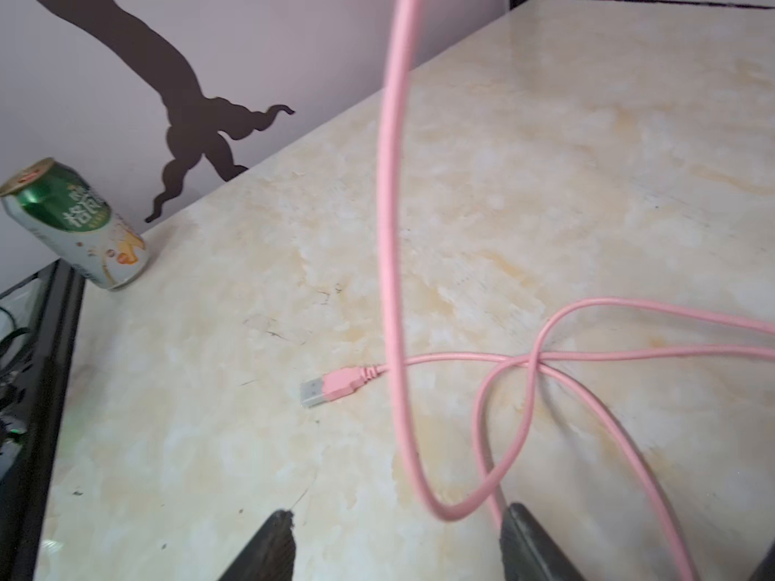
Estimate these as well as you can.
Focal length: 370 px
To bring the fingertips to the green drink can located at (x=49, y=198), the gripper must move 30.3 centimetres to the left, 2.4 centimetres up and 27.8 centimetres forward.
